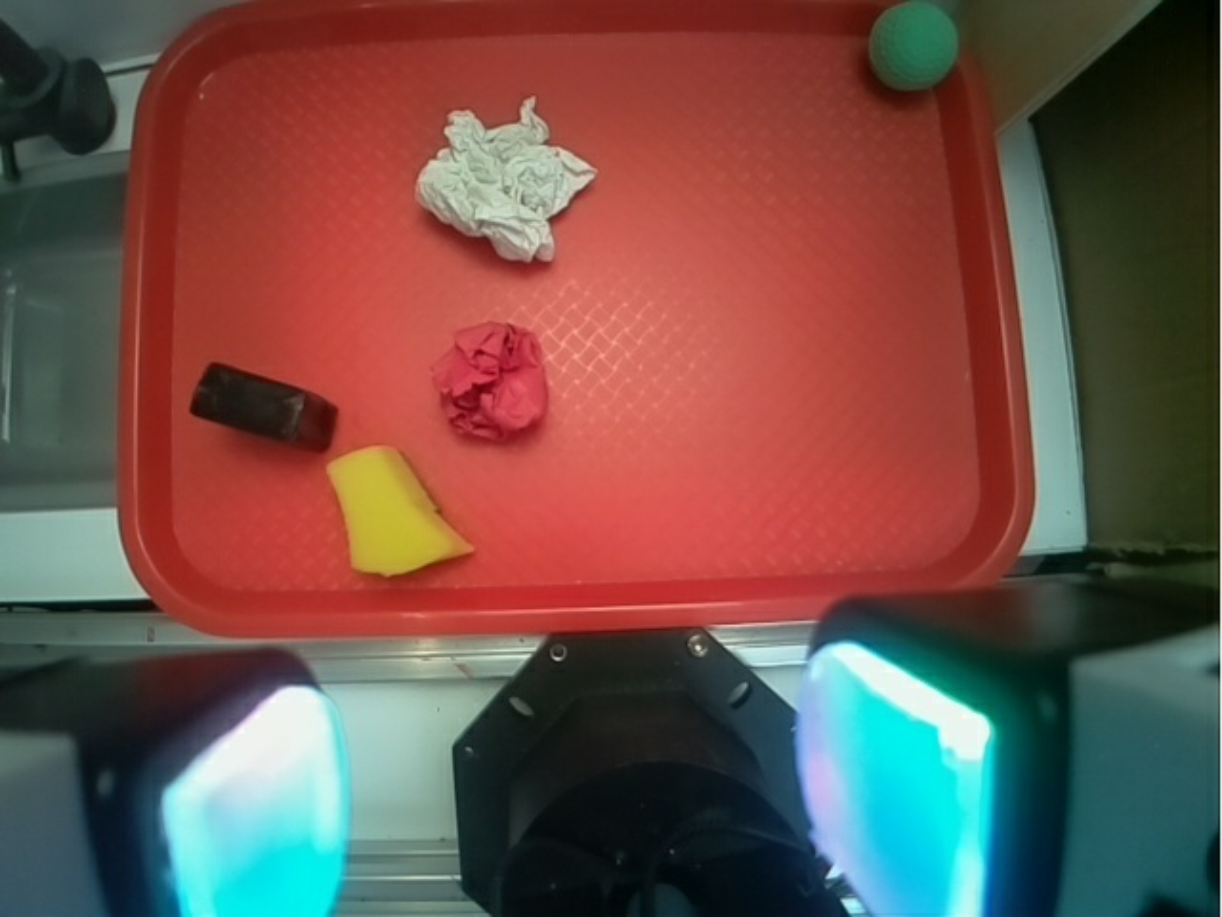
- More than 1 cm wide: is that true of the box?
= yes
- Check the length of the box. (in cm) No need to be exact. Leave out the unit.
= 6
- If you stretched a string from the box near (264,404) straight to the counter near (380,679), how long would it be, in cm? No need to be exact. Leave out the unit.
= 13
